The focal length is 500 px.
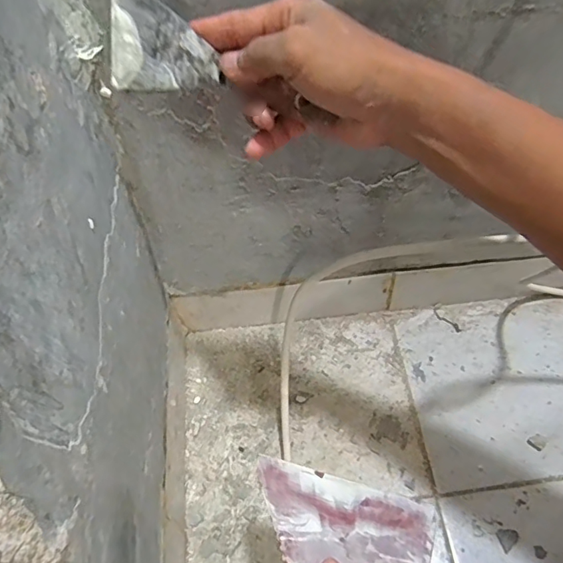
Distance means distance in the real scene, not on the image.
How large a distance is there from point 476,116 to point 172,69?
0.213m

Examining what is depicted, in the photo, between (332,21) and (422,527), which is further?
(422,527)

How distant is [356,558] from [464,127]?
0.319 meters

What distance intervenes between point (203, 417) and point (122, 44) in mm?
425

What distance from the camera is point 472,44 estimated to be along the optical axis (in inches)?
16.29

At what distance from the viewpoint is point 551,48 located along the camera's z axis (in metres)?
0.417

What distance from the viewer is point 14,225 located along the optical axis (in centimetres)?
27.2

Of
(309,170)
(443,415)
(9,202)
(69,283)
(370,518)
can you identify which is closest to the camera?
(9,202)

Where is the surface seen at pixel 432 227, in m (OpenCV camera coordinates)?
(0.177, -0.061, 0.577)

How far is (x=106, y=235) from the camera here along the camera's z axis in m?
0.406

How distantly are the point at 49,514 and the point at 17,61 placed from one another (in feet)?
0.803

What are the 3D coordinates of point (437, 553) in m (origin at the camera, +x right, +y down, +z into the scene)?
(0.167, 0.291, 0.511)

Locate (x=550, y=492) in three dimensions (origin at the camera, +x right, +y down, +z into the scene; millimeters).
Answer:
(305, 240, 535)

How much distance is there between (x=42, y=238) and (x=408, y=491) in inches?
18.19

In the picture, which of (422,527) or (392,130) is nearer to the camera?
(392,130)

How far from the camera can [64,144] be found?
34.9cm

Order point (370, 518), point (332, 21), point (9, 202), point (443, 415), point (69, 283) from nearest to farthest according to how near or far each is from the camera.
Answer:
point (9, 202), point (332, 21), point (69, 283), point (370, 518), point (443, 415)

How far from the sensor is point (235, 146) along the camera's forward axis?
1.573 feet

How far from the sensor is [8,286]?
25.7cm

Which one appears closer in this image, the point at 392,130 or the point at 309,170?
the point at 392,130

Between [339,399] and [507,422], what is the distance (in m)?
0.210

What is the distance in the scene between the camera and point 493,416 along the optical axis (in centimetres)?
60.0

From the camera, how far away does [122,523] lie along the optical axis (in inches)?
14.03
